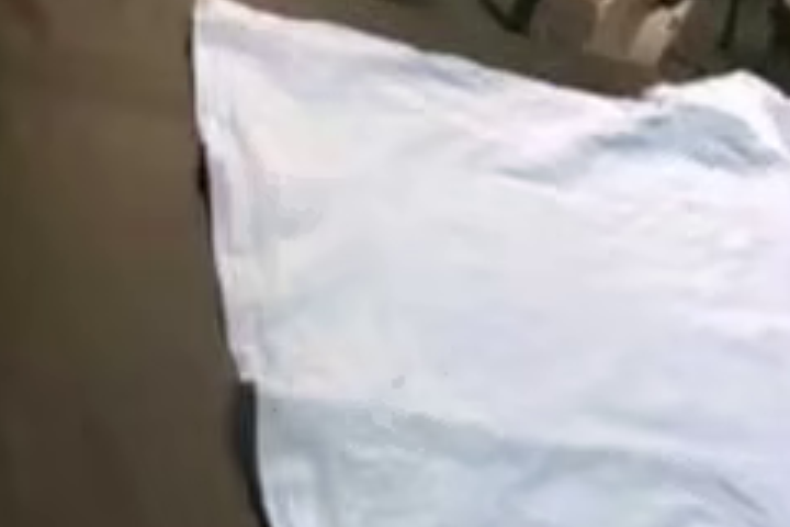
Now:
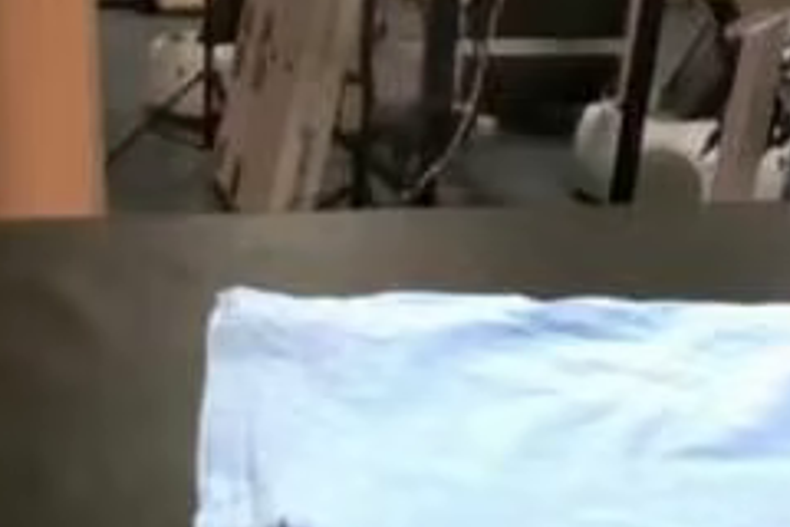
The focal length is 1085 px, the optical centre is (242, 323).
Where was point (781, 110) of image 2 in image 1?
out of view
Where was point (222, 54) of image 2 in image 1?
out of view
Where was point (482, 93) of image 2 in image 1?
out of view
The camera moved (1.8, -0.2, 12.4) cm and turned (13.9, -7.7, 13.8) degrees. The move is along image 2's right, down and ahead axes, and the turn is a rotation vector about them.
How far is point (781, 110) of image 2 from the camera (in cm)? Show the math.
In image 1: out of view, so can't triangulate
Depth ≈ 194.8 cm
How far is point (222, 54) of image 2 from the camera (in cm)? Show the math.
In image 1: out of view, so can't triangulate
Depth ≈ 358.4 cm
